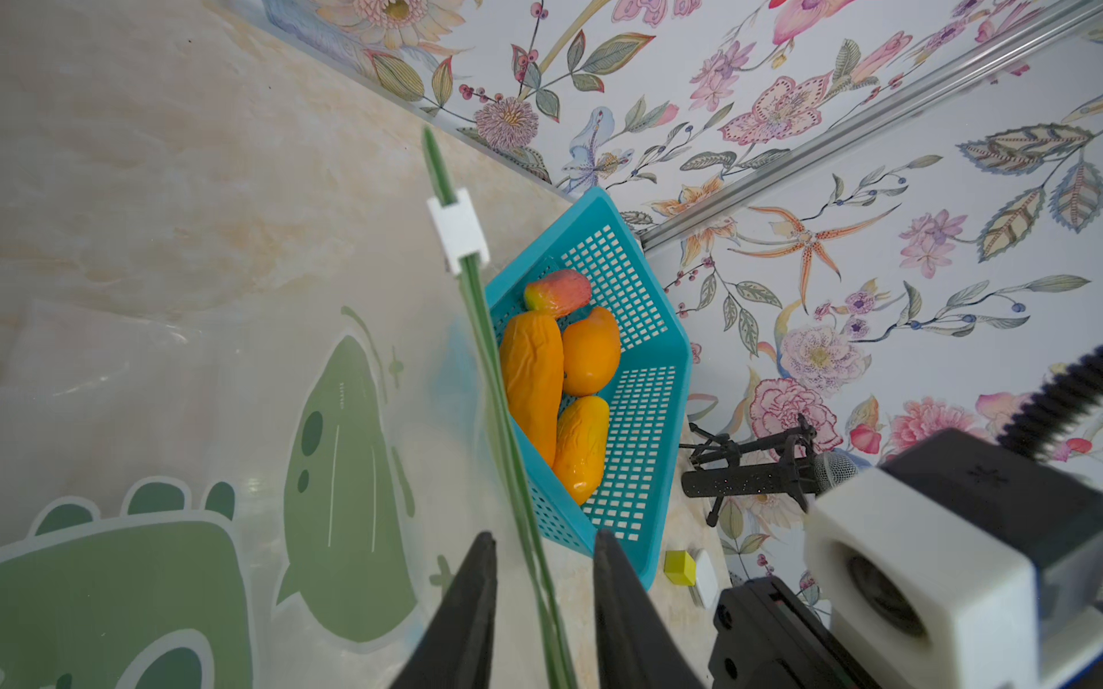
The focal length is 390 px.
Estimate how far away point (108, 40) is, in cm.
24.5
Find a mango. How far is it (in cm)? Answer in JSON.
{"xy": [560, 293], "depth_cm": 45.3}
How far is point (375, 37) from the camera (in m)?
0.384
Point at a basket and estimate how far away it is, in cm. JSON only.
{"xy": [587, 242], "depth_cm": 52.9}
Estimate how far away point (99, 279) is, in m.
0.210
